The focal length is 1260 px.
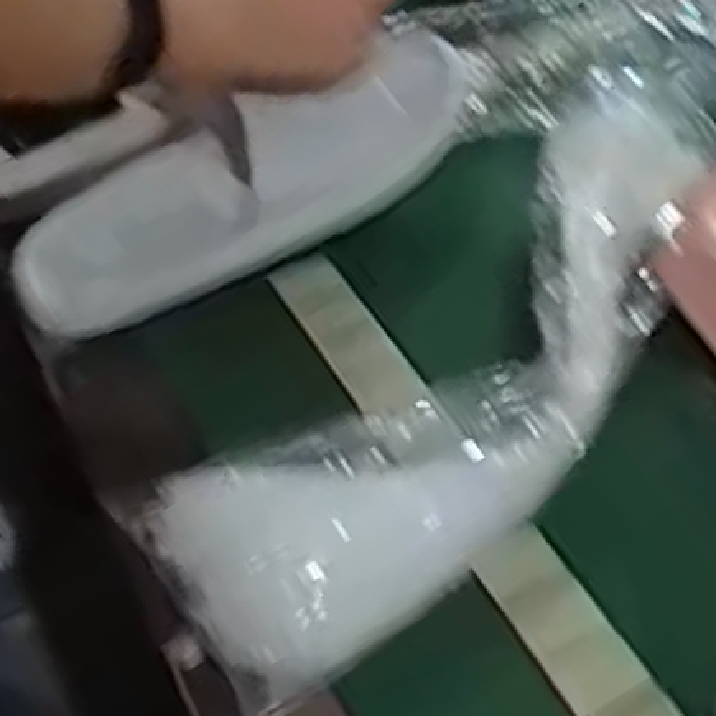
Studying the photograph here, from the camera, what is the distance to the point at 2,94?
0.521 metres

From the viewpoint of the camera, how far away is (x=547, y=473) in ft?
1.981

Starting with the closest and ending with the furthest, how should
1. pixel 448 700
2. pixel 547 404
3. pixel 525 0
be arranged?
pixel 448 700 → pixel 547 404 → pixel 525 0

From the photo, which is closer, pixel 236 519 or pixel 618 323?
pixel 236 519

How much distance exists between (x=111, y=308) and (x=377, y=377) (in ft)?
0.488

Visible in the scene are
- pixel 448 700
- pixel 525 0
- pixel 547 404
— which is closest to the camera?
pixel 448 700

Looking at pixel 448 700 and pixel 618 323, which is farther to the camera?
pixel 618 323

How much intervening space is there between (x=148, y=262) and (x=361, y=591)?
0.706ft

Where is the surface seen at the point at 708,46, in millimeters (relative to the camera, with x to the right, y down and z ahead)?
(234, -208, 835)

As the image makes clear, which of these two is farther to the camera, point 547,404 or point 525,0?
point 525,0

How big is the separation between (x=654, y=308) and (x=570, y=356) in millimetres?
56

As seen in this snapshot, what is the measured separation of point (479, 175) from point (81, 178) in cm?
23.2

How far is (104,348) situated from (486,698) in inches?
10.65

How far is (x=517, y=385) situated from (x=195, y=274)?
0.186m

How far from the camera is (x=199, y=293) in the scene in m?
0.684

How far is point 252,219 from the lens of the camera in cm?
68.2

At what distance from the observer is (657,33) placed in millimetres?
838

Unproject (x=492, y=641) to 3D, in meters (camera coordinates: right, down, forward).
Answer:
(0.057, 0.119, 0.550)

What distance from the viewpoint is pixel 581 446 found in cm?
61.2

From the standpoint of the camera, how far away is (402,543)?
1.934ft

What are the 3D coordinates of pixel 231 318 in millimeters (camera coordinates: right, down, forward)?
(-68, -21, 672)

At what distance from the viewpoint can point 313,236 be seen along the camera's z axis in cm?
68.8

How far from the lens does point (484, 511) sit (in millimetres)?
596
